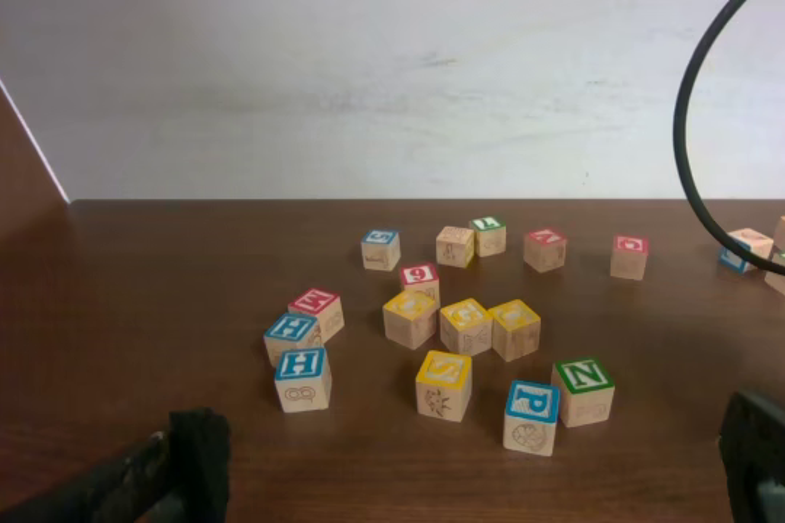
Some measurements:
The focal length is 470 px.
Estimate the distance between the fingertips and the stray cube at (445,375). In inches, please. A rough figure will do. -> 8 inches away.
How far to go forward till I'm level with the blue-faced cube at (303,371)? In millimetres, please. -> 172 millimetres along the approach axis.
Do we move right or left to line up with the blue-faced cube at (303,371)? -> Hmm, left.
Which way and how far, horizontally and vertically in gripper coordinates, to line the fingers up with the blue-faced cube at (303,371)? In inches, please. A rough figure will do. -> Move 4 inches left and 5 inches down.
